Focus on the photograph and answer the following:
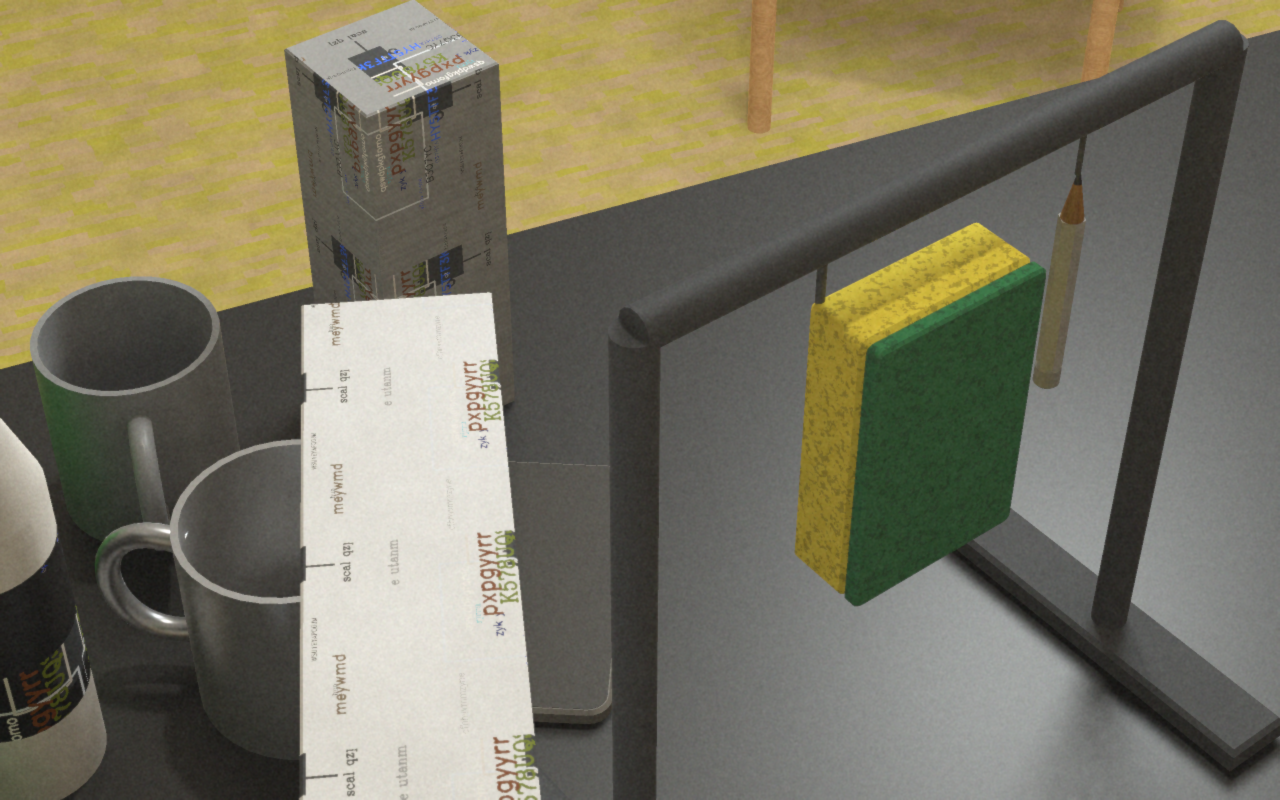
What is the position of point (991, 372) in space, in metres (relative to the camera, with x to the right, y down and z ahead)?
(0.109, -0.009, 0.695)

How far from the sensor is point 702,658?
0.915 m

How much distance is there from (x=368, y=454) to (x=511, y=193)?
2.002 meters

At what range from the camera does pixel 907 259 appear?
26.96 inches

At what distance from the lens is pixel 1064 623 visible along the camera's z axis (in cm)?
91.7

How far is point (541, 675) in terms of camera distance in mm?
897

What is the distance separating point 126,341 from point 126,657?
0.484 ft

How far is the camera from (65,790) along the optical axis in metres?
0.859

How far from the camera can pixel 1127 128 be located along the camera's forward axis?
1.200 meters

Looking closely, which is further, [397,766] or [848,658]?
[848,658]

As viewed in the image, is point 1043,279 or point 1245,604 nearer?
point 1043,279

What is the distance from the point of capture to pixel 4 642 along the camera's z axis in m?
0.798

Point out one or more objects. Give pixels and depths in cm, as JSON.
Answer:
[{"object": "mug", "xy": [138, 425], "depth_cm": 90.6}, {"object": "box", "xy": [402, 165], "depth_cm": 90.9}]

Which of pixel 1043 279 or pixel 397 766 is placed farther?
pixel 1043 279

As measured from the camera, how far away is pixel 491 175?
3.098ft

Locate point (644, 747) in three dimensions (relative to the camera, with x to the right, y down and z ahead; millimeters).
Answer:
(1, 113, 730)

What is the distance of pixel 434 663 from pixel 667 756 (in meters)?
0.356

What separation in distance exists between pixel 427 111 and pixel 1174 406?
376 mm
